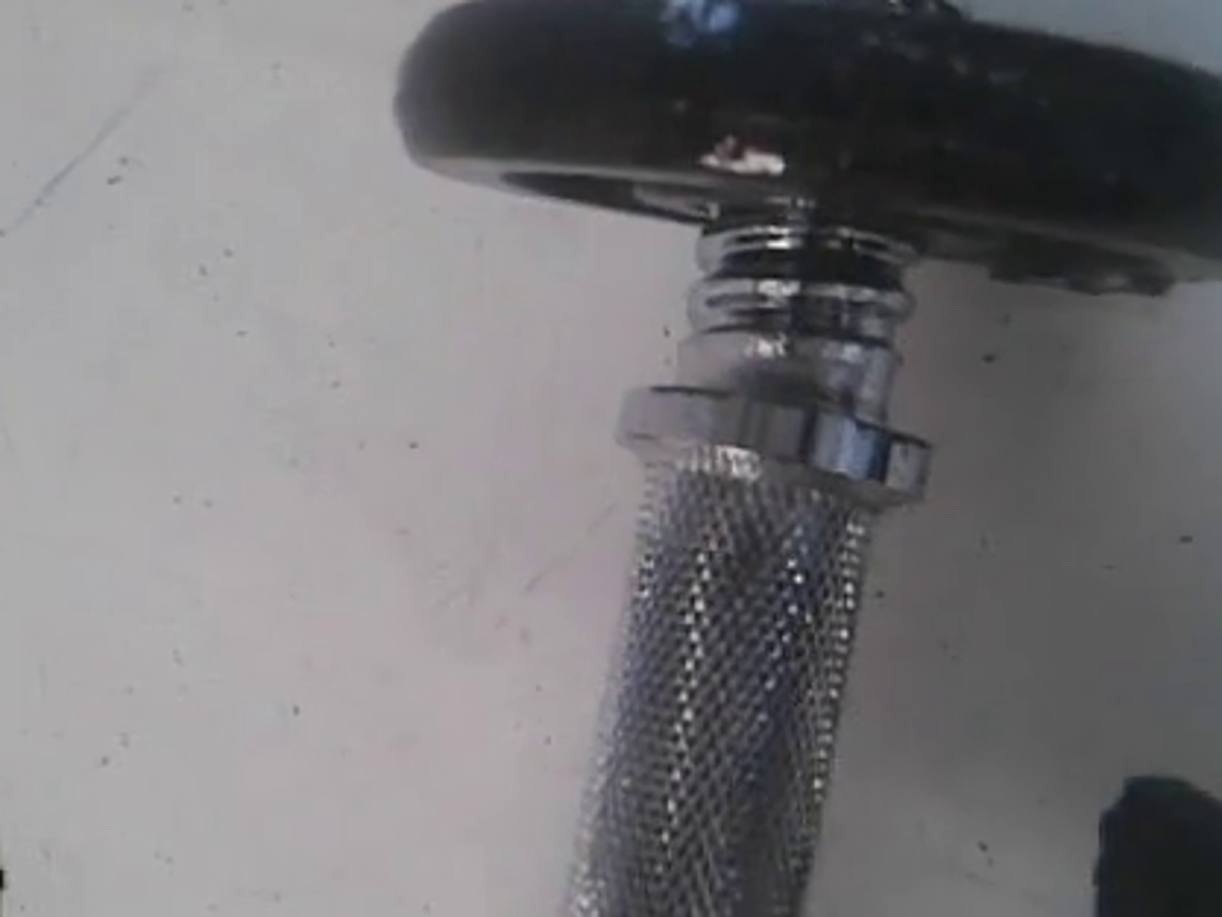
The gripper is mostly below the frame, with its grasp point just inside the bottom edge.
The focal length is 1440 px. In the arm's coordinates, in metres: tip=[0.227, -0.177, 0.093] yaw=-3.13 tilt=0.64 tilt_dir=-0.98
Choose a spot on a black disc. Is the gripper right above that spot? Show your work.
Black disc: at (1041, 156)
Going straight down, the gripper lands at: (638, 863)
Gap right in the image: about 0.041 m
Gap up in the image: about 0.056 m
Image right, in the arm's axes = (cos(yaw), sin(yaw)) = (cos(-3.13), sin(-3.13)) = (-1.000, -0.012)
Image up, in the arm's axes = (-sin(yaw), cos(yaw)) = (0.012, -1.000)
Move = gap right * image right + gap up * image up = 0.041 * (-1.000, -0.012) + 0.056 * (0.012, -1.000) = (-0.040, -0.056) m
Target = tip + move = (0.227, -0.177) + (-0.040, -0.056) = (0.187, -0.233) m
Length of the move = sqrt((-0.040)^2 + (-0.056)^2) = 0.069 m
Lined up (within 0.02 m)? 0.069 >= 0.02, so no
